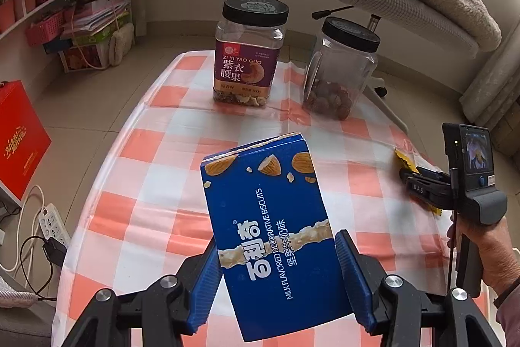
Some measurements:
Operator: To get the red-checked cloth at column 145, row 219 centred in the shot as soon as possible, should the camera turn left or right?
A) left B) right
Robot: A) left
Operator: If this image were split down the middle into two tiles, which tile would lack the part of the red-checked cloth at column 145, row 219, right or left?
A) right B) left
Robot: A) right
